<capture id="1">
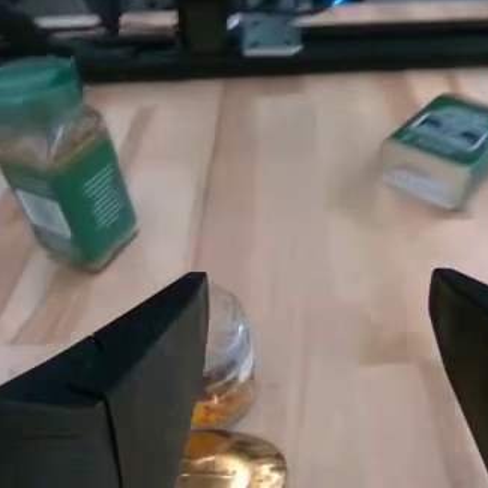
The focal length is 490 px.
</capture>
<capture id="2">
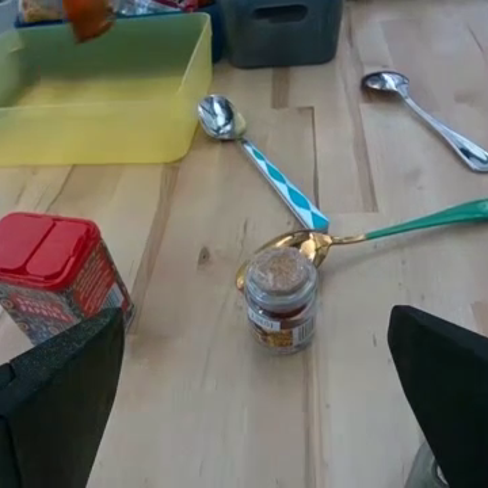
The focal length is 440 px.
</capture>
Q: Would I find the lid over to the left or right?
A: Left
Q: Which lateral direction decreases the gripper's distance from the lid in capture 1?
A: Left
